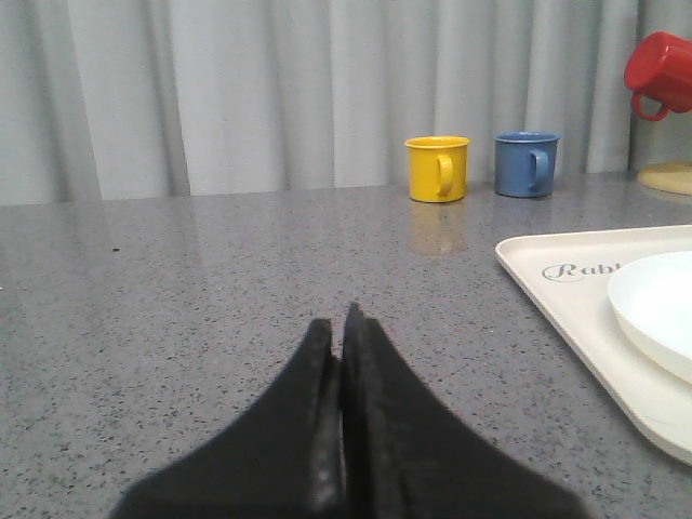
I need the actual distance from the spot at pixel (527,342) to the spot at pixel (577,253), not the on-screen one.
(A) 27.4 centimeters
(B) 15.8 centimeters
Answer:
B
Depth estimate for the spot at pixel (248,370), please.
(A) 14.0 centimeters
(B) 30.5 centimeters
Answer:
B
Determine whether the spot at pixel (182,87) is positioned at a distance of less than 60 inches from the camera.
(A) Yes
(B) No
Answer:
A
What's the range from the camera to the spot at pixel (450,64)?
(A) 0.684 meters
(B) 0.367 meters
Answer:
A
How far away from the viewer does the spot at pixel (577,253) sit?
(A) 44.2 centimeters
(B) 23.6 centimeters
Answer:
A
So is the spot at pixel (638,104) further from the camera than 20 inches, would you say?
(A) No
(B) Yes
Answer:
B
